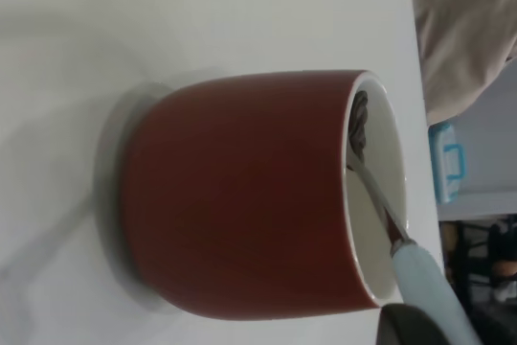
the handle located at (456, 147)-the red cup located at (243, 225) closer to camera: The red cup.
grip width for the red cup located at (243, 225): 114 millimeters.
